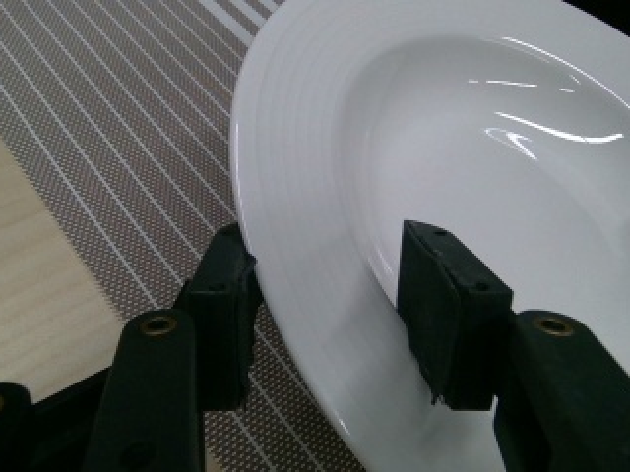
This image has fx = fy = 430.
In terms of distance to the camera, between the plate at pixel <518, 148> and pixel <99, 294> the larger belongs to the plate at pixel <518, 148>.
The estimated distance from the plate at pixel <518, 148> to pixel <503, 356> is 14 cm.
In this image, the depth of pixel <319, 282> is roughly 9 cm.
Of the placemat at pixel <103, 148> and pixel <528, 429>, the one with the larger depth is the placemat at pixel <103, 148>.
The range from the camera to pixel <503, 356> is 7 cm.
From pixel <319, 282> to pixel <63, 83> it is 20 cm.
The estimated depth of pixel <63, 83> from the camera is 21 cm.
The scene depth at pixel <414, 111> is 17 cm.
